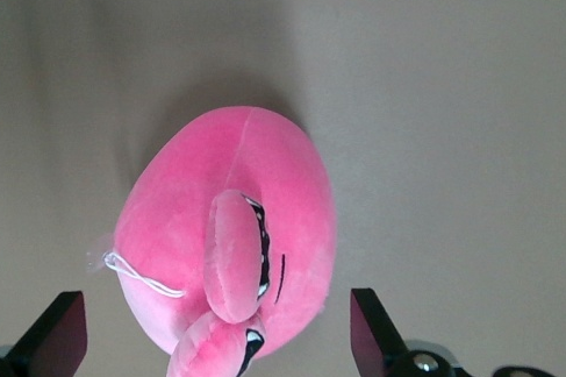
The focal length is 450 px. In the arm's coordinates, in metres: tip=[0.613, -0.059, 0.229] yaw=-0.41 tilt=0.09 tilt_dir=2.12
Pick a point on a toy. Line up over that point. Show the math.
Toy: at (223, 256)
Spot straight below the gripper: (231, 254)
Offset right in the image ≈ -0.004 m
Offset up in the image ≈ -0.001 m
Image right, in the arm's axes = (cos(yaw), sin(yaw)) = (cos(-0.41), sin(-0.41)) = (0.917, -0.399)
Image up, in the arm's axes = (-sin(yaw), cos(yaw)) = (0.399, 0.917)
Move = offset right × image right + offset up × image up = -0.004 × (0.917, -0.399) + (-0.001) × (0.399, 0.917) = (-0.004, 0.001) m
Target = tip + move = (0.613, -0.059) + (-0.004, 0.001) = (0.609, -0.058) m
Distance to move = √((-0.004)² + 0.001²) = 0.004 m
Lined up to begin with (within 0.02 m)? 0.004 < 0.02, so yes
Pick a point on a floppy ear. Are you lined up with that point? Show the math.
Floppy ear: at (215, 349)
Spot straight below the gripper: (231, 254)
Offset right in the image ≈ -0.010 m
Offset up in the image ≈ -0.051 m
Image right, in the arm's axes = (cos(yaw), sin(yaw)) = (cos(-0.41), sin(-0.41)) = (0.917, -0.399)
Image up, in the arm's axes = (-sin(yaw), cos(yaw)) = (0.399, 0.917)
Move = offset right × image right + offset up × image up = -0.010 × (0.917, -0.399) + (-0.051) × (0.399, 0.917) = (-0.030, -0.043) m
Target = tip + move = (0.613, -0.059) + (-0.030, -0.043) = (0.583, -0.102) m
Distance to move = √((-0.030)² + (-0.043)²) = 0.052 m
Lined up (within 0.02 m)? 0.052 ≥ 0.02, so no
